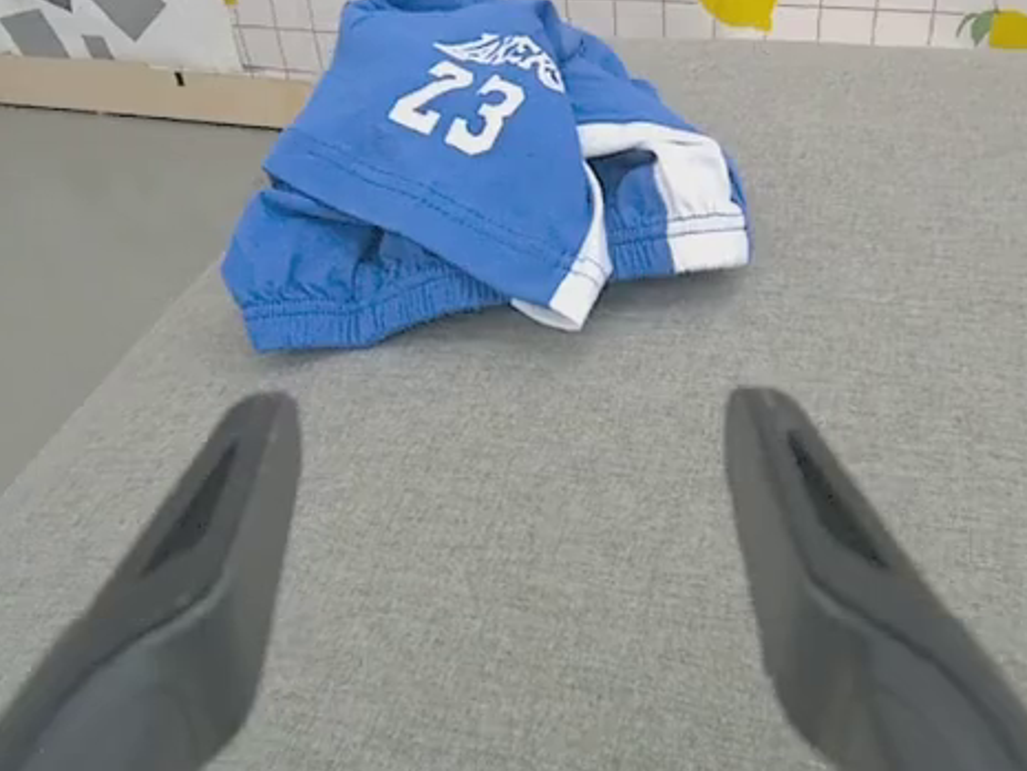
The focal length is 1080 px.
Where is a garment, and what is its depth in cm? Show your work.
Pixel: (486, 171)
Opposite edges: (269, 170), (702, 136)
Apparent size = sqrt((702 - 269)**2 + (170 - 136)**2) = 434 px
Physical size ~ 15.7 cm
Distance from the camera = focal length * physical size / apparent size = 1080 * 15.7 / 434 = 39.1 cm
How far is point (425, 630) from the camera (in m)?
0.284
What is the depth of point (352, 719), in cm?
27.0
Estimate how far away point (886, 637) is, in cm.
8.2
